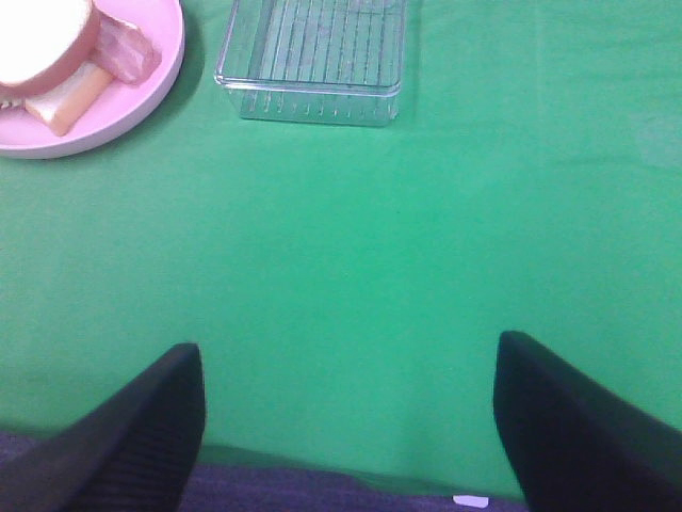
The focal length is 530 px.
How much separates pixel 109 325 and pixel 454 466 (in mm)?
229

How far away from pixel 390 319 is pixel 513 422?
0.232m

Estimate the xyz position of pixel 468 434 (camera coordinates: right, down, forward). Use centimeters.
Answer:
(7.4, 11.5, 31.1)

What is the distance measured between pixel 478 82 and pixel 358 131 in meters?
0.106

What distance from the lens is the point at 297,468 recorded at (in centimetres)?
31.6

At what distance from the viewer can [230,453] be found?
318 millimetres

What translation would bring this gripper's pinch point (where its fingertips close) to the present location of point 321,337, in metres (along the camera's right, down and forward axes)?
(-0.013, 0.033, 0.218)

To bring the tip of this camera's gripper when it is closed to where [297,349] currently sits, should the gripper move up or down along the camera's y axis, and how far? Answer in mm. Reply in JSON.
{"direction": "down", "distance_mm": 39}

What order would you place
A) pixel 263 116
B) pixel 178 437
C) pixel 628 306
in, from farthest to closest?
pixel 263 116, pixel 628 306, pixel 178 437

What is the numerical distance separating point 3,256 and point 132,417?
1.133 ft

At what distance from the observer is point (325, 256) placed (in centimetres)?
36.2

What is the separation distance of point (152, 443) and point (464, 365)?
0.863 feet

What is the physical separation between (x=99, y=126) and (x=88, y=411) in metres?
0.192

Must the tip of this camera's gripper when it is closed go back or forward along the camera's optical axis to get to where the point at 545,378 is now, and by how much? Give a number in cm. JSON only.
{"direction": "back", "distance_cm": 2.5}

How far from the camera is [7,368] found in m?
0.335

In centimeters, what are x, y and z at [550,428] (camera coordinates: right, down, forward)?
(3.7, 3.3, 9.4)

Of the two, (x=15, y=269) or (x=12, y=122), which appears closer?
(x=15, y=269)

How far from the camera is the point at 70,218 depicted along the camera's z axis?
38.0 cm

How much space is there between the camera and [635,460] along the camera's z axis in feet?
0.231

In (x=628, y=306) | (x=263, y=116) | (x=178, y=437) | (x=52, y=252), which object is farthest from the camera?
(x=263, y=116)

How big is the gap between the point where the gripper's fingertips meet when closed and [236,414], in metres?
0.222

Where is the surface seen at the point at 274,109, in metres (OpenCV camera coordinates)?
(-0.050, -0.095, 0.400)

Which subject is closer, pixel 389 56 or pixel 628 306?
pixel 628 306

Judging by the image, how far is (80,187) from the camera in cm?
39.0

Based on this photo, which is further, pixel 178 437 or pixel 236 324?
pixel 236 324

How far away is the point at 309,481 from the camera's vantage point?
1.073 feet

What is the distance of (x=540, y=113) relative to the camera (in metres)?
0.409
